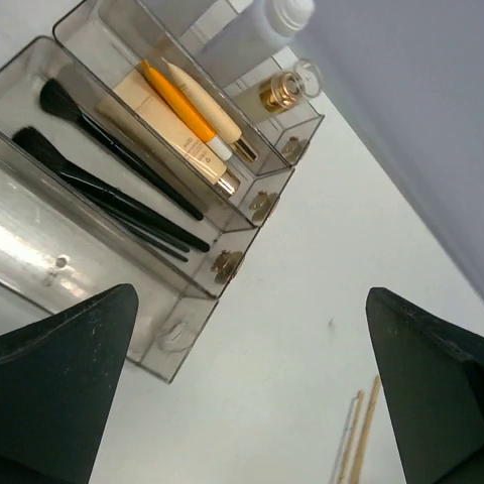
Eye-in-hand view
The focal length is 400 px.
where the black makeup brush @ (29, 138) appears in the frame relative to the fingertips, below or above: above
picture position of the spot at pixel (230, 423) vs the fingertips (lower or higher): lower
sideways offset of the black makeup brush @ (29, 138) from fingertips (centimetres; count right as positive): -17.8
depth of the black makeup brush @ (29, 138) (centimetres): 30.2
